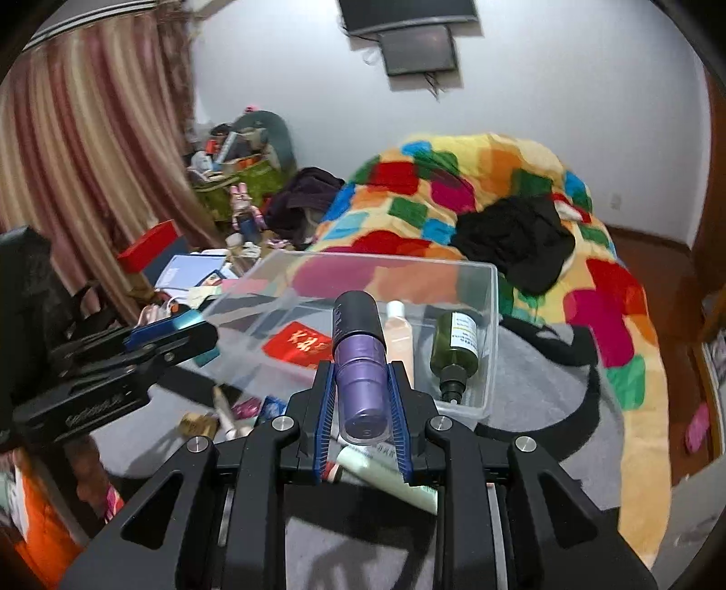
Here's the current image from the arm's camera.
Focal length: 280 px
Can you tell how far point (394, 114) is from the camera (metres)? Approx. 1.375 m
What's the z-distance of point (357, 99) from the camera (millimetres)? Approx. 1366 mm
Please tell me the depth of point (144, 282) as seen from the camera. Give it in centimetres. Approx. 89.6 cm
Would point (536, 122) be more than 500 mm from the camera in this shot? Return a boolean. True
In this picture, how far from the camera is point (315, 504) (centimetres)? Approx. 15.9 cm
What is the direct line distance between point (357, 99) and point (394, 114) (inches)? Approx. 9.5 in
